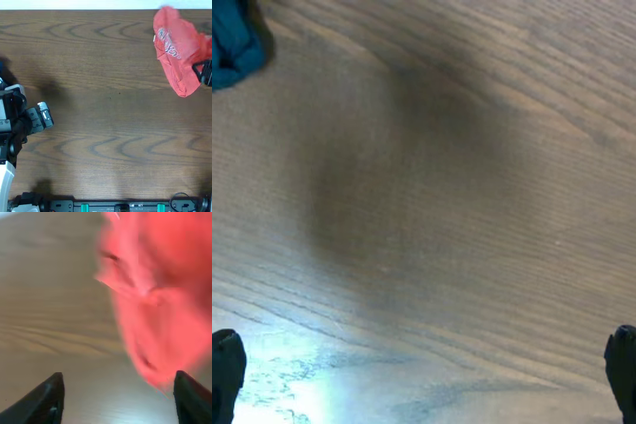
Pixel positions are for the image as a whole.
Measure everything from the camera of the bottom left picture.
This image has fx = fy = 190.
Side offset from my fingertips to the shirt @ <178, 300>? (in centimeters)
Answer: Right 8.3 cm.
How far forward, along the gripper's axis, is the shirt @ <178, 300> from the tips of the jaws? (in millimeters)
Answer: 177 mm.
